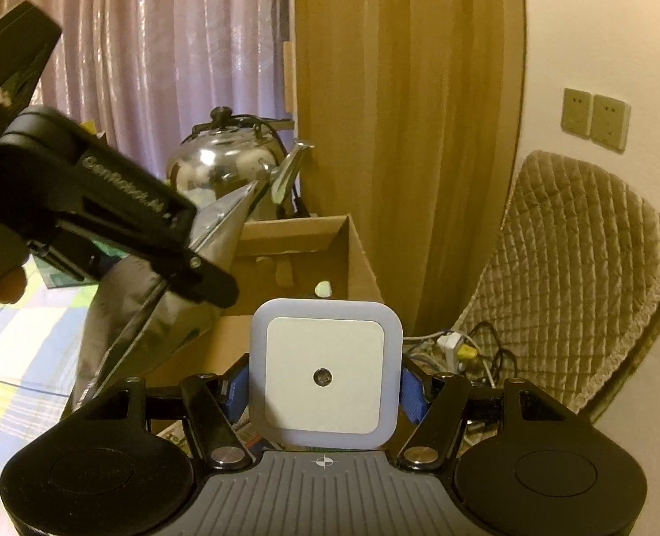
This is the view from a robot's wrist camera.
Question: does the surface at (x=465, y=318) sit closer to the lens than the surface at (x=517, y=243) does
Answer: No

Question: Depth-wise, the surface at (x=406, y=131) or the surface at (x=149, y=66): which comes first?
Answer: The surface at (x=406, y=131)

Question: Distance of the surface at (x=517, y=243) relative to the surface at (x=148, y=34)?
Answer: 61.4 inches

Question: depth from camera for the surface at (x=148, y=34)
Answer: 39.1 inches

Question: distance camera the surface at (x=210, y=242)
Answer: 6.5 inches

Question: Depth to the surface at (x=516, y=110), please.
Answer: 23.2 inches

